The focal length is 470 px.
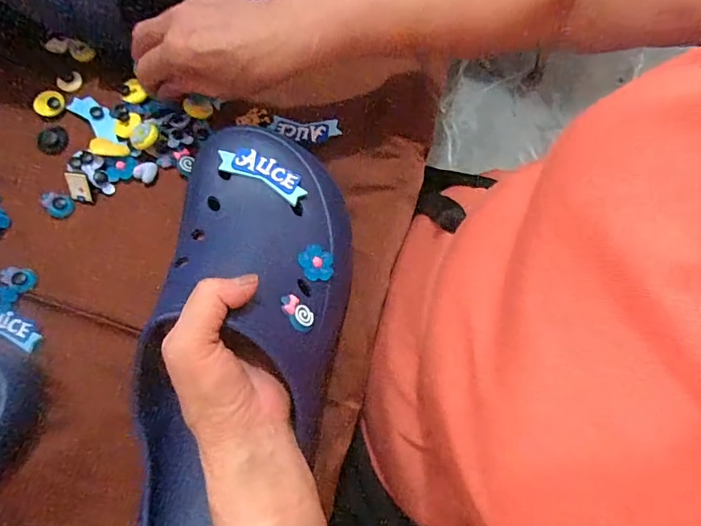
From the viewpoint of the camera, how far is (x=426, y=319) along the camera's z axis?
333 millimetres

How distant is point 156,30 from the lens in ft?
1.055

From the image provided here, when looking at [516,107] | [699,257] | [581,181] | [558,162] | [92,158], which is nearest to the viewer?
[699,257]

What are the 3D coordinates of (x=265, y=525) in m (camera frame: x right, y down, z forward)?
(-0.043, 0.132, 0.238)

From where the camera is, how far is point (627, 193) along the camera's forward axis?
0.197 m

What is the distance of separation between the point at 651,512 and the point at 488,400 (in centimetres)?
7.8

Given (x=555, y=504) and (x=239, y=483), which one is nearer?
(x=555, y=504)

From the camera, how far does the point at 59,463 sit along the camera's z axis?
0.325 metres

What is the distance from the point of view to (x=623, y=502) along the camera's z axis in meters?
0.168

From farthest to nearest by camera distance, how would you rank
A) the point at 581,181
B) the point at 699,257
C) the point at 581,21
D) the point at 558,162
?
the point at 581,21
the point at 558,162
the point at 581,181
the point at 699,257

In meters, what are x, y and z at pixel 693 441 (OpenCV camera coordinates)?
(0.113, 0.059, 0.156)

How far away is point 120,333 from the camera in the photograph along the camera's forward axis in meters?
0.348

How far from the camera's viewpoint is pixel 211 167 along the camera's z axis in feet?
1.059

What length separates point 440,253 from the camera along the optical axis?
13.96 inches

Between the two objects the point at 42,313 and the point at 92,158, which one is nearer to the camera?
the point at 42,313

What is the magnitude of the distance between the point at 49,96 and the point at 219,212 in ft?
0.741

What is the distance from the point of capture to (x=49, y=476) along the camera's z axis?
32.3 centimetres

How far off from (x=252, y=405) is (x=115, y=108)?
304 millimetres

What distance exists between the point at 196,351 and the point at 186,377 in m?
0.013

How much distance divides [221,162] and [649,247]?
257 mm

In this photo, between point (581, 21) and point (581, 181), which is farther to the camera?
point (581, 21)

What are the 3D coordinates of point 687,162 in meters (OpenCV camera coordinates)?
(0.132, -0.039, 0.183)

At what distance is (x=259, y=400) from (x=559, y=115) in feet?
3.666
